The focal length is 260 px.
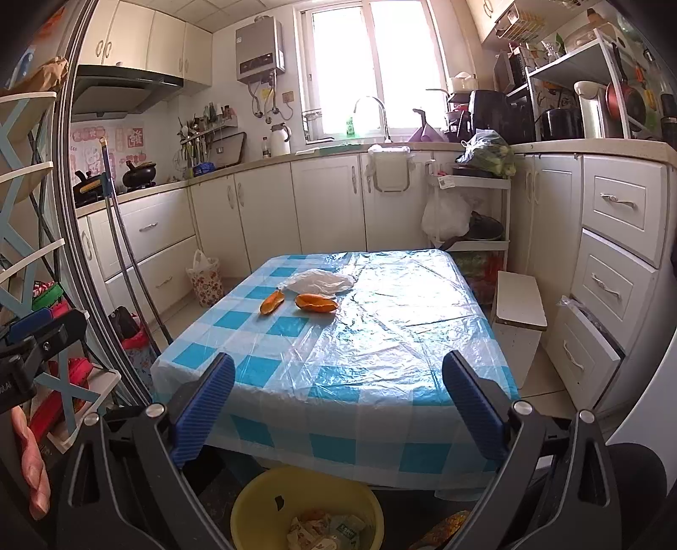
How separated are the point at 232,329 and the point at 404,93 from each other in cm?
188.6

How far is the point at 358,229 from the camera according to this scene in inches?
54.02

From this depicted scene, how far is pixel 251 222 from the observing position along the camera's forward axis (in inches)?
58.17

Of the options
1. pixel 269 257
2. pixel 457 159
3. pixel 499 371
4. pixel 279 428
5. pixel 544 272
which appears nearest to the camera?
pixel 499 371

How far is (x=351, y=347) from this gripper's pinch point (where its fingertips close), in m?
0.223

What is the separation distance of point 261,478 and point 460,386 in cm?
39.1

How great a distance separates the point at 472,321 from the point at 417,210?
0.990 meters

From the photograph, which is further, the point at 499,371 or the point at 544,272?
the point at 544,272

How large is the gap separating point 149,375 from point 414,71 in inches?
93.03

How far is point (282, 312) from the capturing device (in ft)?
1.498

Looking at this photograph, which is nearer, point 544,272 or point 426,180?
point 544,272

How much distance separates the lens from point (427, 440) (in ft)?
0.783

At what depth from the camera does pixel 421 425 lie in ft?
0.772

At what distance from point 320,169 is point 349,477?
1.320 m

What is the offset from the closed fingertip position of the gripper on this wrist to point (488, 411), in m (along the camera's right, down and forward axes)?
(0.047, 0.004, -0.064)

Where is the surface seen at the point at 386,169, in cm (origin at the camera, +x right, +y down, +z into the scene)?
(22.1, -52.1, 109.1)

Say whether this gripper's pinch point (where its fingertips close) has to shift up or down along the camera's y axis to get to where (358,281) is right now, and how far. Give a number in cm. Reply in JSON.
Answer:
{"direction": "up", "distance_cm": 4.0}

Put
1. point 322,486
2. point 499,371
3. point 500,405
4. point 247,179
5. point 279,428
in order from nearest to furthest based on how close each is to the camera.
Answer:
1. point 500,405
2. point 499,371
3. point 279,428
4. point 322,486
5. point 247,179

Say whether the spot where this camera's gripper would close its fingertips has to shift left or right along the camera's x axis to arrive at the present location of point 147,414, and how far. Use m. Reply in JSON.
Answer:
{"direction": "left", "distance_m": 0.062}

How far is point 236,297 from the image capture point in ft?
1.729

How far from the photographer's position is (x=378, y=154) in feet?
3.465

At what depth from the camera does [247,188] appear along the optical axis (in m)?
1.391

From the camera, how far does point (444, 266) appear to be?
22.09 inches

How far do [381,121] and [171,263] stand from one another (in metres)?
1.704

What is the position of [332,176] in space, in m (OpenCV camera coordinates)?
(-0.029, -0.557, 1.279)

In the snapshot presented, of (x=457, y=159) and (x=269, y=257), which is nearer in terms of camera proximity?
(x=457, y=159)

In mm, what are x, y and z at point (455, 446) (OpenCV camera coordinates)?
(134, 188, 233)
